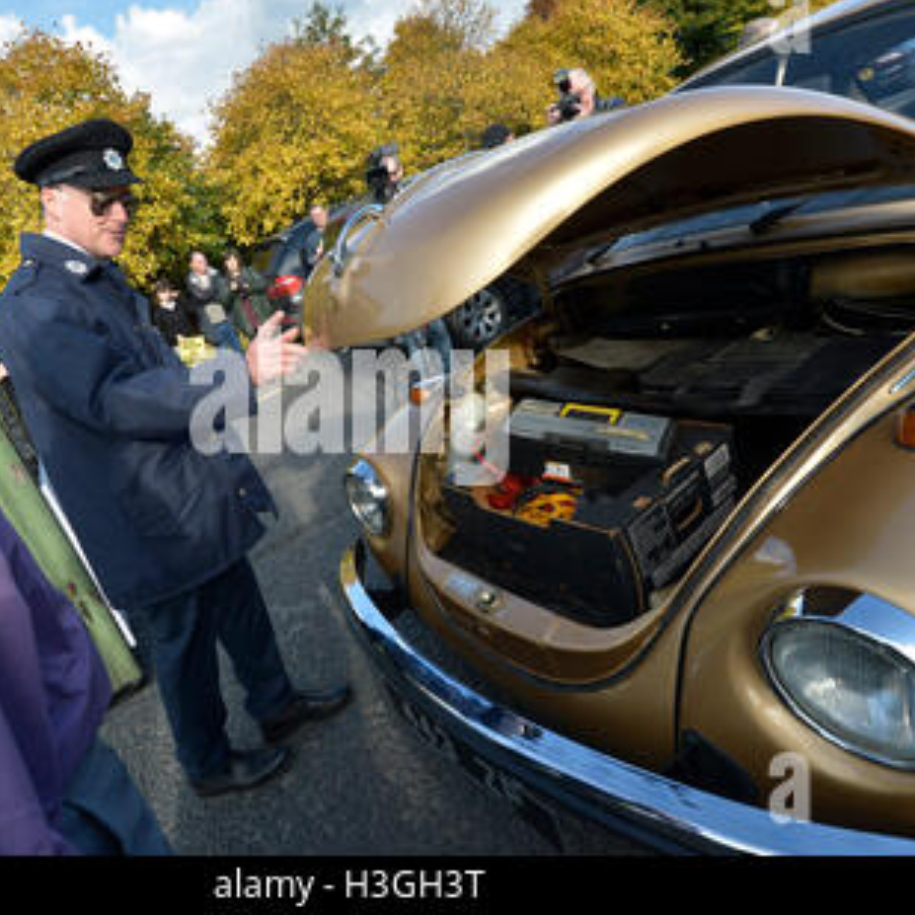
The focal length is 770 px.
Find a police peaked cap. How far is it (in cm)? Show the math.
Pixel: (81, 158)
Edge pixels: (13, 167), (131, 149)
Apparent size = √((131 - 13)² + (167 - 149)²) = 119 px
True size ≈ 28.1 cm
Distance from the camera = focal length × true size / apparent size = 770 × 28.1 / 119 = 181.8 cm
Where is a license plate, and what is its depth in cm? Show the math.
Pixel: (484, 774)
Edge pixels: (389, 691), (567, 845)
Apparent size = √((567 - 389)² + (845 - 691)²) = 235 px
True size ≈ 43.1 cm
Distance from the camera = focal length × true size / apparent size = 770 × 43.1 / 235 = 141.2 cm
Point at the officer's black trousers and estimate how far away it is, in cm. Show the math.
Pixel: (199, 661)
Edge pixels: (199, 777), (226, 570)
Apparent size = √((226 - 199)² + (777 - 570)²) = 209 px
True size ≈ 53.4 cm
Distance from the camera = focal length × true size / apparent size = 770 × 53.4 / 209 = 196.7 cm
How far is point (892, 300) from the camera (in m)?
1.800
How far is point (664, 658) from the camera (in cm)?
129.2
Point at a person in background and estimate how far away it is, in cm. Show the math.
Pixel: (146, 457)
Edge pixels: (45, 137), (259, 783)
Apparent size = √((259 - 45)² + (783 - 137)²) = 681 px
True size ≈ 160.1 cm
Distance from the camera = focal length × true size / apparent size = 770 × 160.1 / 681 = 181.0 cm
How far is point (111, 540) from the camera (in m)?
1.824
